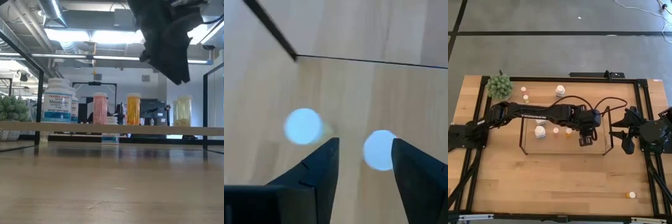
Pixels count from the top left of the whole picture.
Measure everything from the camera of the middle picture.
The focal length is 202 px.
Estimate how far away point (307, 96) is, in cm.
22.1
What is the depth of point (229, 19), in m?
0.314
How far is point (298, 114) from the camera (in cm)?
15.4
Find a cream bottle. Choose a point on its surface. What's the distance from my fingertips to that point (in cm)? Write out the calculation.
Where the fingertips would meet: at (366, 149), depth: about 11.0 cm
Cream bottle: at (379, 149), depth: about 13.8 cm
Ahead = object depth - fingertip depth = 13.8 - 11.0 = 2.8 cm
Right of the fingertips: about 1.1 cm
Down from the fingertips: about 0.5 cm
Total distance = sqrt(ahead^2 + right^2 + down^2) = sqrt(2.8^2 + 1.1^2 + 0.5^2) = 3.0 cm
